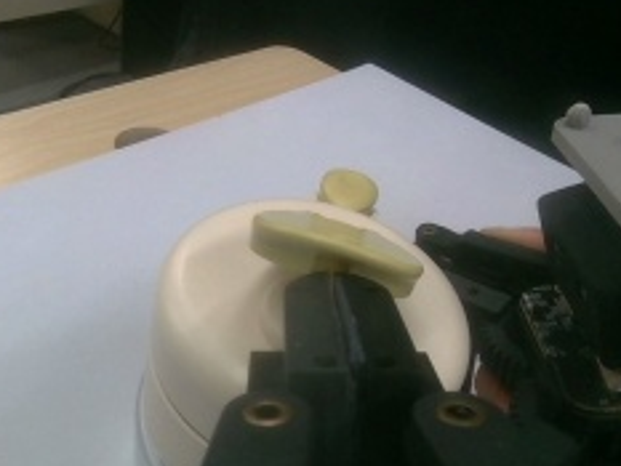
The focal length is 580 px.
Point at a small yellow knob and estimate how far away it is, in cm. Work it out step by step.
Pixel: (347, 187)
Endpoints: (320, 180), (377, 197)
Apparent size = sqrt((377 - 320)^2 + (197 - 180)^2) = 59 px
Actual size: about 1.8 cm
Distance = focal length * actual size / apparent size = 580 * 1.8 / 59 = 17.7 cm
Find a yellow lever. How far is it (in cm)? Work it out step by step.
Pixel: (337, 235)
Endpoints: (253, 234), (423, 268)
Apparent size = sqrt((423 - 253)^2 + (268 - 234)^2) = 173 px
Actual size: about 3.4 cm
Distance = focal length * actual size / apparent size = 580 * 3.4 / 173 = 11.4 cm
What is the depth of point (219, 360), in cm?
10.3
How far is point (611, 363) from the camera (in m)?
0.14
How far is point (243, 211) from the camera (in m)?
0.15
